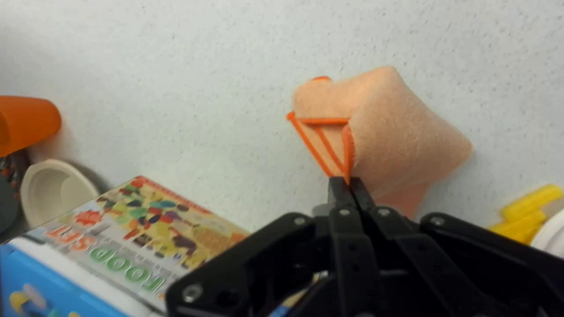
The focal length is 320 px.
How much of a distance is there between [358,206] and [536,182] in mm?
278

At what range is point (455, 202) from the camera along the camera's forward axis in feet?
1.12

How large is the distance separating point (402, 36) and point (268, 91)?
0.488ft

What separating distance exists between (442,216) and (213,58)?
1.050ft

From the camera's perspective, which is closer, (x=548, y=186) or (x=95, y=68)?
(x=548, y=186)

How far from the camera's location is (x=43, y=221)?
0.49 meters

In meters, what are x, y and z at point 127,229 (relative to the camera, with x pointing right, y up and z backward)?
(-0.172, -0.078, -0.357)

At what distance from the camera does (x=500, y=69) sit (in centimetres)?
29.9

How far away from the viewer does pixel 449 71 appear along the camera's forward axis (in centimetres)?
31.1

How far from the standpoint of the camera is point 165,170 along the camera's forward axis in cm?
44.0

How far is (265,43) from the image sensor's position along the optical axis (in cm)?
35.2

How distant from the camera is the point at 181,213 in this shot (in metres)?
0.41

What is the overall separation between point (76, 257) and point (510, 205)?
426 millimetres

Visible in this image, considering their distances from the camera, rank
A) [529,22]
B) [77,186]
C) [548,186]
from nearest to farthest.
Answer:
1. [529,22]
2. [548,186]
3. [77,186]

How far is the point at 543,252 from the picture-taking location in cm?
10.3

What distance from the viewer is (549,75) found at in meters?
0.29

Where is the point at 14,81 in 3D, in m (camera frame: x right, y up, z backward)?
(-0.388, 0.113, -0.468)

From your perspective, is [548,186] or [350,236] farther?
[548,186]

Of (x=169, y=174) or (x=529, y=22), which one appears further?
(x=169, y=174)

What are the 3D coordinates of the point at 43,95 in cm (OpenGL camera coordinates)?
(-34.0, 9.1, -46.0)

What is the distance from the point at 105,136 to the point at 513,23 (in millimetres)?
488

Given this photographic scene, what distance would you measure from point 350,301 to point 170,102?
1.255 ft

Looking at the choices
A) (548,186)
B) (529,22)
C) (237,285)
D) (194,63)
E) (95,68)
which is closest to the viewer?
(237,285)
